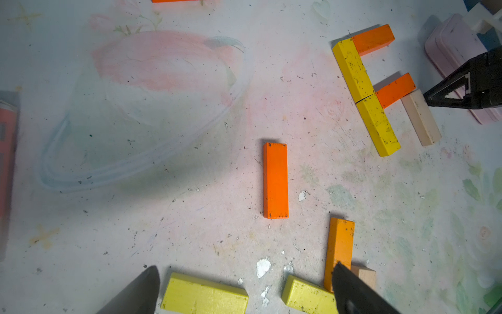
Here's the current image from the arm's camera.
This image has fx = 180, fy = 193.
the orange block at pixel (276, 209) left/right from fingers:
Right 36 millimeters.
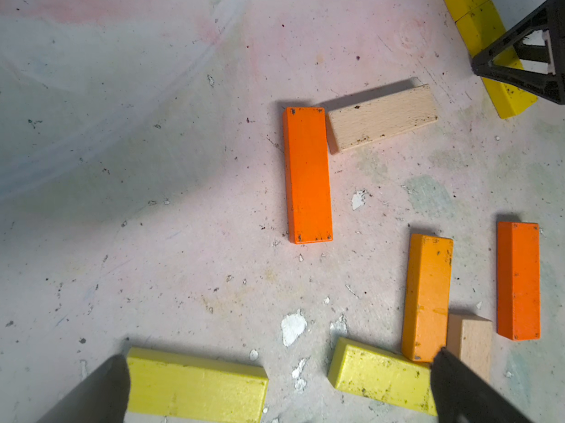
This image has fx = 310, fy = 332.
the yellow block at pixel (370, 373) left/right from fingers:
Right 62 millimeters.
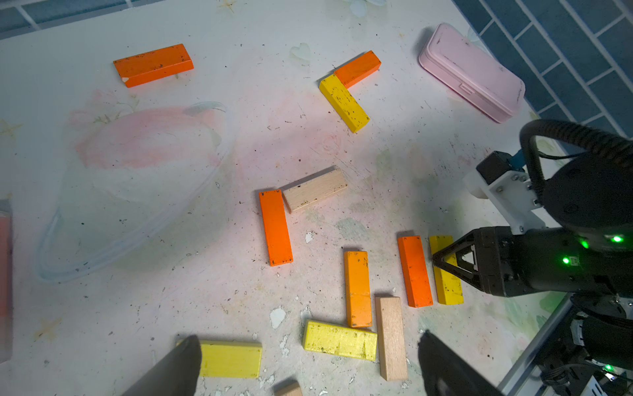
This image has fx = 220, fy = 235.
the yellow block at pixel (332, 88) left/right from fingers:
Right 34 millimeters.
